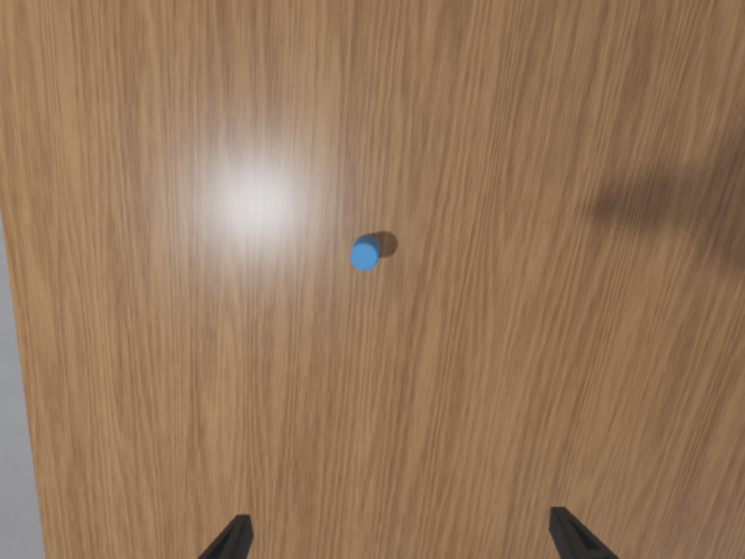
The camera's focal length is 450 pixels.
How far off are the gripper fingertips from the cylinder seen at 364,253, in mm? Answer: approximately 266 millimeters
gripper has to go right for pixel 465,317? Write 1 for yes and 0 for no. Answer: 1
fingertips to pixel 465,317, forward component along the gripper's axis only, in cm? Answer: approximately 30.0 centimeters
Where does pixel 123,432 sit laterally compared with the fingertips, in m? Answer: left: 0.262 meters
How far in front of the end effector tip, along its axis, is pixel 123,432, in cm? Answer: approximately 29.9 centimeters
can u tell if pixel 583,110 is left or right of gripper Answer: right
